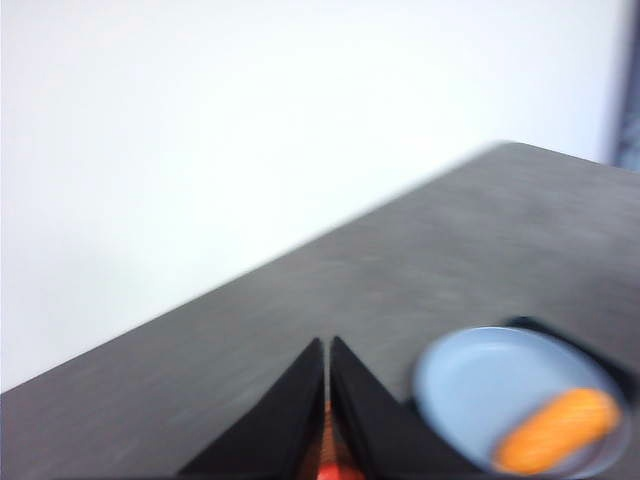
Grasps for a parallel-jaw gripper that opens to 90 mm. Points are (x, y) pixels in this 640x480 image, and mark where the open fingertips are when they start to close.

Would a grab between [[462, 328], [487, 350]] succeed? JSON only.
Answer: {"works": true}

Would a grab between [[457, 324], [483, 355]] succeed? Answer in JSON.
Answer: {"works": true}

